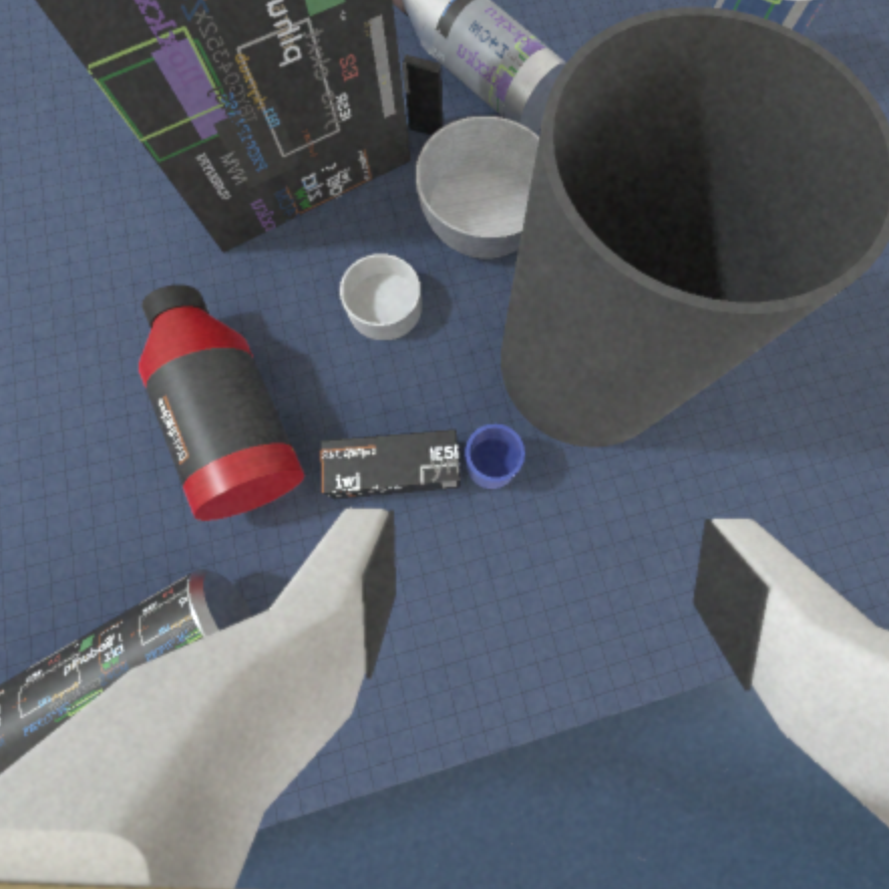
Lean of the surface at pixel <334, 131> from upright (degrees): 0
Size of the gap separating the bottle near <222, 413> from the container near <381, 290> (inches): 2.2
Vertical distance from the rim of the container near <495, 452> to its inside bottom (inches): 0.9
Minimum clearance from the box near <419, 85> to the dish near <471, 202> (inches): 0.9
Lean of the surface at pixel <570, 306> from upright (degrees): 0
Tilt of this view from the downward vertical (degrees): 13
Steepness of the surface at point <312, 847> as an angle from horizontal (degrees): 0
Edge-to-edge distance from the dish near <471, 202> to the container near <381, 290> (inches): 1.1
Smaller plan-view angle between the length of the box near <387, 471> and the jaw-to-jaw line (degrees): 7
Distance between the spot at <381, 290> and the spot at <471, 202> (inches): 3.3
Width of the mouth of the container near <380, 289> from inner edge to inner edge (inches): 1.7
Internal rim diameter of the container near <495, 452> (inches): 1.0
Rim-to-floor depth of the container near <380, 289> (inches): 0.7
